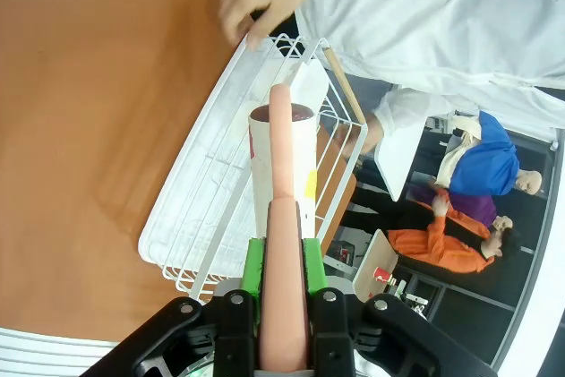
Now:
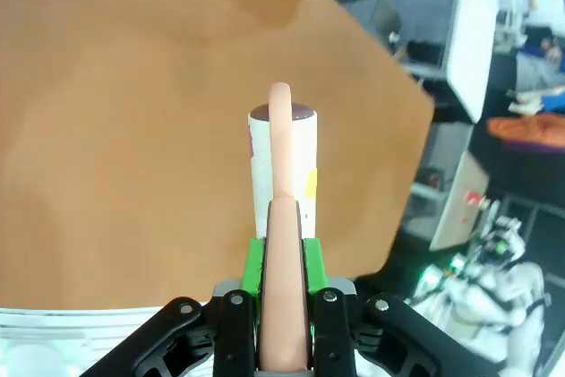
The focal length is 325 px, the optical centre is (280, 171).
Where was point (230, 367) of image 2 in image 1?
on the gripper
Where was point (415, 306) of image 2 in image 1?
hidden
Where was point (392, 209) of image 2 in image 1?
hidden
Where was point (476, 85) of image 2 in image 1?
[399, 168]
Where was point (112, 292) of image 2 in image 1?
[25, 315]
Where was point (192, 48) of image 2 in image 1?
[148, 87]
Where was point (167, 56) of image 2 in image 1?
[124, 90]
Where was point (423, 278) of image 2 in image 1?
hidden
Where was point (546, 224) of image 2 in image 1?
[453, 303]
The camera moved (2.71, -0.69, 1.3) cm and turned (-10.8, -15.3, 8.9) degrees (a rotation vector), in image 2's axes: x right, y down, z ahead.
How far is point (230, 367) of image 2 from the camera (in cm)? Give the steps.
In image 1: it moves with the camera, so can't triangulate
Depth ~ 7.9 cm
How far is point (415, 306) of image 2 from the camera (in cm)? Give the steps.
In image 1: hidden, so can't triangulate
Depth ~ 174.9 cm
